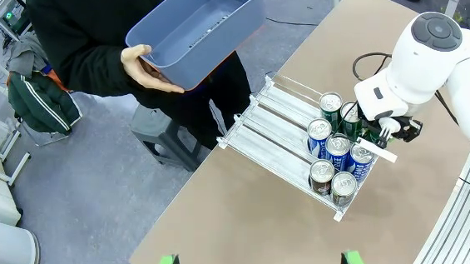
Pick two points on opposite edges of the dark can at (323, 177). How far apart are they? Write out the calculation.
Actual size: about 4.5 cm
Edge pixels: (310, 174), (331, 179)
Apparent size = sqrt((331 - 310)^2 + (179 - 174)^2) = 22 px
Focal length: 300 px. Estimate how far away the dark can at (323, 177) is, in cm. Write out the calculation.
Depth = focal length * actual size / apparent size = 300 * 4.5 / 22 = 61.4 cm
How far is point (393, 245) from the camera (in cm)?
64.5
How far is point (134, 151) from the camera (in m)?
1.955
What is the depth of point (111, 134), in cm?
204.6
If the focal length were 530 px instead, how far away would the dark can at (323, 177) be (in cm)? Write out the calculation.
Depth = focal length * actual size / apparent size = 530 * 4.5 / 22 = 108.4 cm
